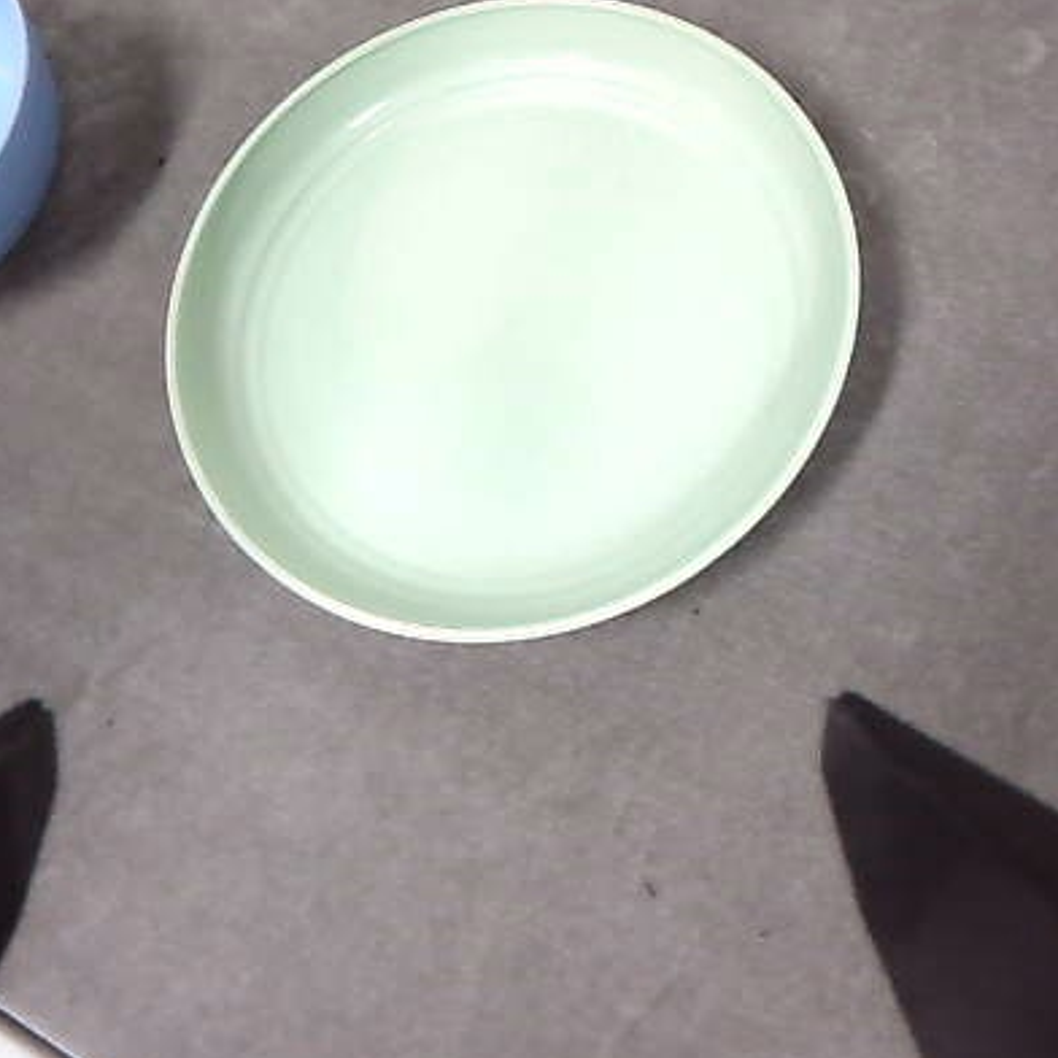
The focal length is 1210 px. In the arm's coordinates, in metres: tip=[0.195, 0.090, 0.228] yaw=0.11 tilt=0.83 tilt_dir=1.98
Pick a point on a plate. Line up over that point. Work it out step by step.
Plate: pixel (511, 319)
Going straight down, the gripper lands at: (689, 886)
Gap right in the picture: about -0.039 m
Gap up in the picture: about 0.159 m
Picture right, in the arm's axes = (cos(yaw), sin(yaw)) = (cos(0.11), sin(0.11)) = (0.994, 0.110)
Picture up, in the arm's axes = (-sin(yaw), cos(yaw)) = (-0.110, 0.994)
Move = gap right * picture right + gap up * picture up = -0.039 * (0.994, 0.110) + 0.159 * (-0.110, 0.994) = (-0.056, 0.154) m
Goal = tip + move = (0.195, 0.090) + (-0.056, 0.154) = (0.139, 0.244) m
Distance to move = sqrt((-0.056)^2 + 0.154^2) = 0.164 m
Lined up before moving (within 0.02 m)? 0.164 >= 0.02, so no
